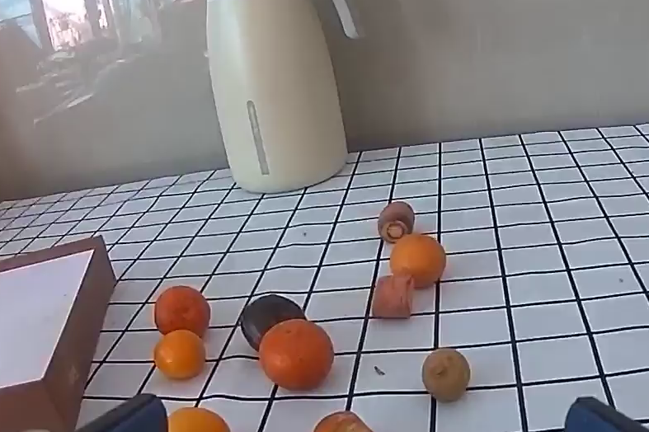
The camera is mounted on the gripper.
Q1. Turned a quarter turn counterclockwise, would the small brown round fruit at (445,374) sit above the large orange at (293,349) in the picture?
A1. yes

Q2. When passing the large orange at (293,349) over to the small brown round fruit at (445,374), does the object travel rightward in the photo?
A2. yes

